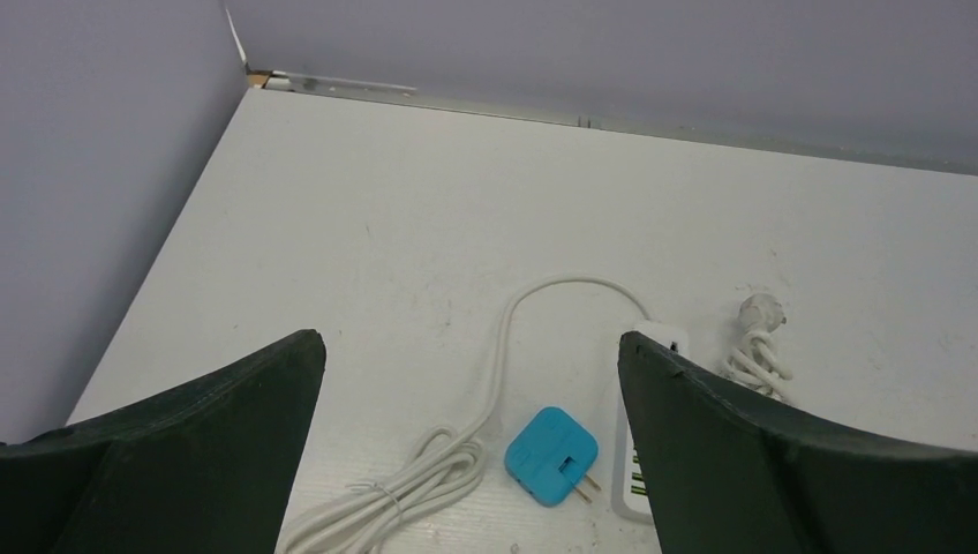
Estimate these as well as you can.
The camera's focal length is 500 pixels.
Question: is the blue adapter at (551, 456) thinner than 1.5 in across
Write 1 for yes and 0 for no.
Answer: 0

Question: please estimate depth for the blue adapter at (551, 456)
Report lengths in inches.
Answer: It's about 15.2 in away.

